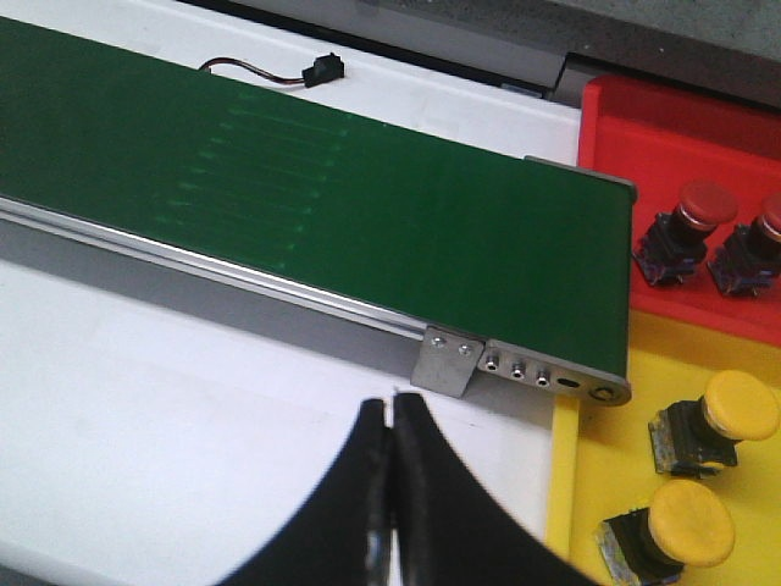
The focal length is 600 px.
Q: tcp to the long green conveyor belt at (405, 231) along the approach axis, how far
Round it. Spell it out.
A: Twenty-six centimetres.
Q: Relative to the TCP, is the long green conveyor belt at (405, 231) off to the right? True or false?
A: True.
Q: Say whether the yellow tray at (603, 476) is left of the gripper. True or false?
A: False.
